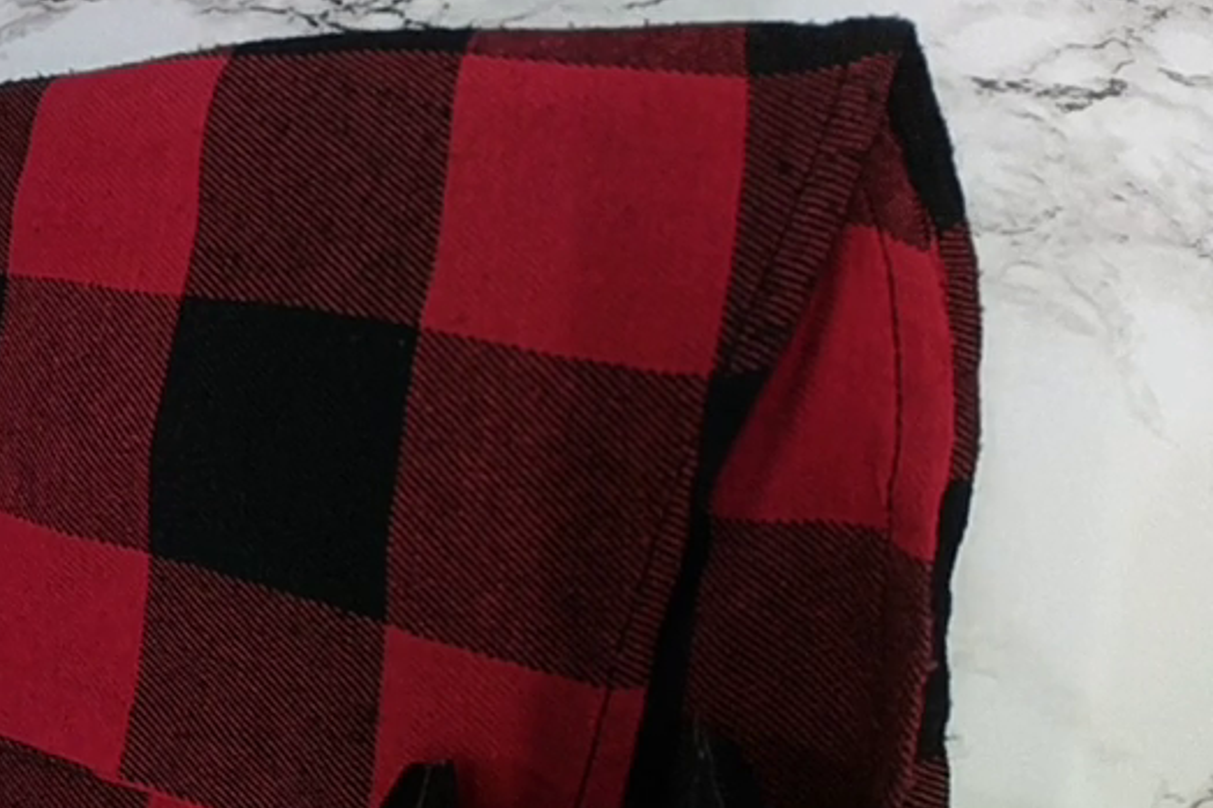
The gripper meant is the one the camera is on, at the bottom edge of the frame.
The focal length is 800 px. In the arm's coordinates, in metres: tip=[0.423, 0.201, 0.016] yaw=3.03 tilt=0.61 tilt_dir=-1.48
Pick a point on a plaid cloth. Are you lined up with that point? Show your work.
Plaid cloth: at (315, 415)
Spot straight below the gripper: (545, 794)
Gap right in the image ≈ -0.030 m
Gap up in the image ≈ 0.050 m
Image right, in the arm's axes = (cos(yaw), sin(yaw)) = (cos(3.03), sin(3.03)) = (-0.994, 0.111)
Image up, in the arm's axes = (-sin(yaw), cos(yaw)) = (-0.111, -0.994)
Move = gap right × image right + gap up × image up = -0.030 × (-0.994, 0.111) + 0.050 × (-0.111, -0.994) = (0.024, -0.053) m
New position = tip + move = (0.423, 0.201) + (0.024, -0.053) = (0.447, 0.148) m
Length of the move = √(0.024² + (-0.053)²) = 0.058 m
Lined up (within 0.02 m)? 0.058 ≥ 0.02, so no
